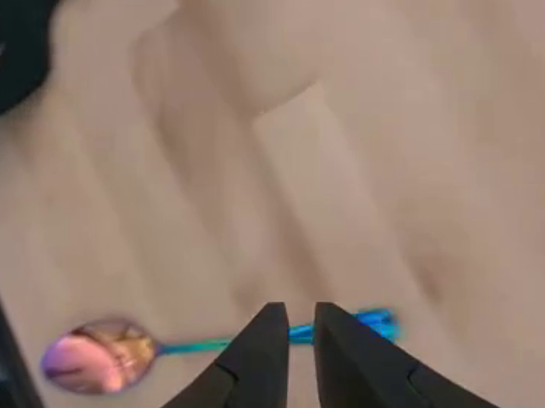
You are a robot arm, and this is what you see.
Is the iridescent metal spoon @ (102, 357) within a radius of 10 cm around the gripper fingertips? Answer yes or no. no
